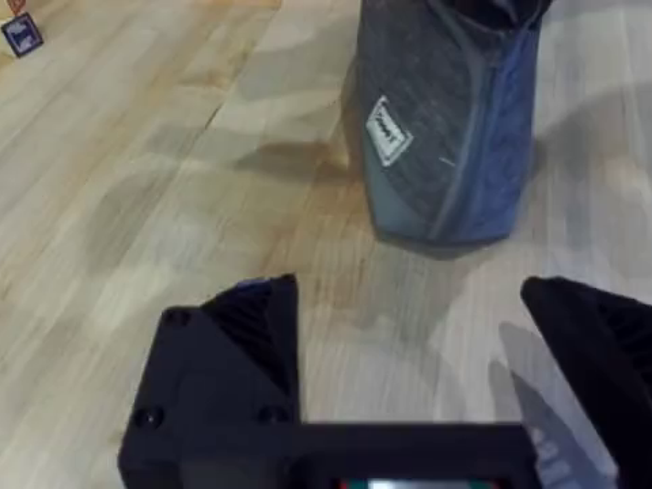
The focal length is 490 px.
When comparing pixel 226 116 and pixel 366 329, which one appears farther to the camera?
pixel 226 116

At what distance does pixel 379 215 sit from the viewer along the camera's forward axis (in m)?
0.274

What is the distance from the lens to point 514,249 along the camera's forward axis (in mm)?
274

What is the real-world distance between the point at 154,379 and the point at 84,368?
0.457 ft

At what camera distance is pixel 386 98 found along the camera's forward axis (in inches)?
10.08

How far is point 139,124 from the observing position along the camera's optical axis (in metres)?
0.354

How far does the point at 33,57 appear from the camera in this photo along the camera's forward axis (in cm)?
41.6

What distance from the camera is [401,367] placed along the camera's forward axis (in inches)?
9.18

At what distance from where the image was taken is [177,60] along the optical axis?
40.1cm

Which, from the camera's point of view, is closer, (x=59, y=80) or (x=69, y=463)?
(x=69, y=463)

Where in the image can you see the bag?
[446,124]

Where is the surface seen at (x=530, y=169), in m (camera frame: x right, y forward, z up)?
(0.125, 0.310, 0.046)

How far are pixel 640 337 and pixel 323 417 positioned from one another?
0.125m

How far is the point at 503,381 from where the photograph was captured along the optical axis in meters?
0.228

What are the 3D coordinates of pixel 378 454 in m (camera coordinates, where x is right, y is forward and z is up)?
(0.009, 0.086, -0.036)

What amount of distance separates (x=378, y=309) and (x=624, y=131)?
20.9 centimetres

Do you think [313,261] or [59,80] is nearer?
[313,261]

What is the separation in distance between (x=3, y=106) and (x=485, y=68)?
360 millimetres
